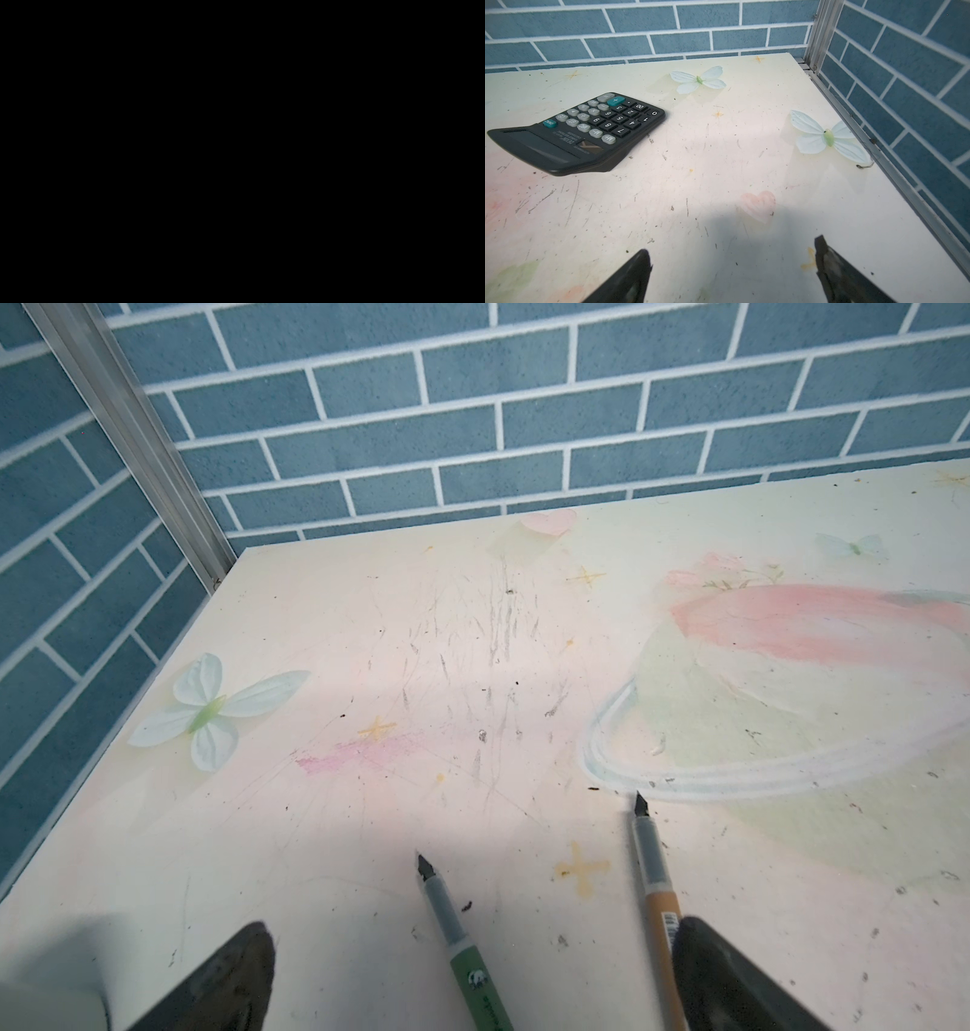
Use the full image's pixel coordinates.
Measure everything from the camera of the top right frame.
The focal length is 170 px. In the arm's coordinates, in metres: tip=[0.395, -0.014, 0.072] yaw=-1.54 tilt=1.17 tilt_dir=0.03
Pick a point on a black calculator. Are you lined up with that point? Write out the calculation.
Black calculator: pixel (590, 129)
Where the gripper would land if lowered vertically: (731, 275)
Error right in the picture ≈ -0.172 m
Error up in the picture ≈ 0.140 m
Picture right, in the arm's axes = (cos(yaw), sin(yaw)) = (cos(-1.54), sin(-1.54)) = (0.031, -1.000)
Picture up, in the arm's axes = (-sin(yaw), cos(yaw)) = (1.000, 0.031)
Move = error right × picture right + error up × picture up = -0.172 × (0.031, -1.000) + 0.140 × (1.000, 0.031) = (0.135, 0.176) m
Target = tip + move = (0.395, -0.014) + (0.135, 0.176) = (0.530, 0.162) m
Length of the move = √(0.135² + 0.176²) = 0.222 m
Lined up (within 0.02 m)? 0.222 ≥ 0.02, so no
